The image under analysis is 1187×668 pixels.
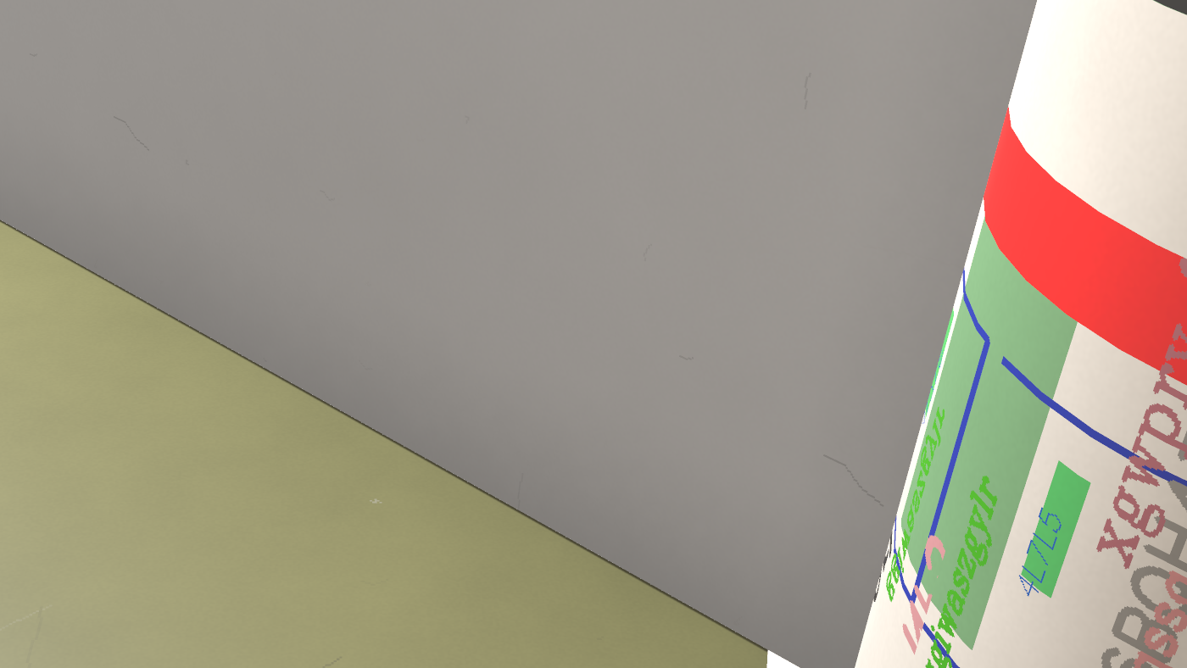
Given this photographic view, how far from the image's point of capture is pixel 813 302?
0.844 feet

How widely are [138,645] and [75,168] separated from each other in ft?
0.508

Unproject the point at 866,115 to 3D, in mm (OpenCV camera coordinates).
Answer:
(44, -35, 239)

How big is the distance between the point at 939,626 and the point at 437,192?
15.7 cm

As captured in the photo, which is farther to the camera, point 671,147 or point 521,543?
point 521,543

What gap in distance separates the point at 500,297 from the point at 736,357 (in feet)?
0.184

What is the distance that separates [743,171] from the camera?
0.844ft

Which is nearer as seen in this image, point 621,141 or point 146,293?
point 621,141

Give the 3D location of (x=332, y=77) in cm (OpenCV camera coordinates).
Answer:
(-5.5, -5.4, 31.1)

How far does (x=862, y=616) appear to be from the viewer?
0.896ft

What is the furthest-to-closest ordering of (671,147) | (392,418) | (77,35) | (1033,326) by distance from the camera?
(77,35) > (392,418) > (671,147) > (1033,326)

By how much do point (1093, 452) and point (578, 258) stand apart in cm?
14.5

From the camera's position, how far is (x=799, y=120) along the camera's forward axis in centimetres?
24.7

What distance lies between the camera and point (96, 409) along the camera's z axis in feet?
1.097

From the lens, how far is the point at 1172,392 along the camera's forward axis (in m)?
0.146

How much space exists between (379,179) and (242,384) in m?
0.070

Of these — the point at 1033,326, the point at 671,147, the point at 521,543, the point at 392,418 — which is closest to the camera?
the point at 1033,326

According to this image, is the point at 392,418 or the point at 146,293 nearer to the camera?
the point at 392,418

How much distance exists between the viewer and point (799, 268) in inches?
10.10

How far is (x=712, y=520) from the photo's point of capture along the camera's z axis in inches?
11.32

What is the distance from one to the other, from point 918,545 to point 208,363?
0.218m

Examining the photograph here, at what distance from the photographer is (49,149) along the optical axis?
1.255 feet

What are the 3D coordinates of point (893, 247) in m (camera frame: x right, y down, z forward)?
(0.049, -0.014, 0.244)
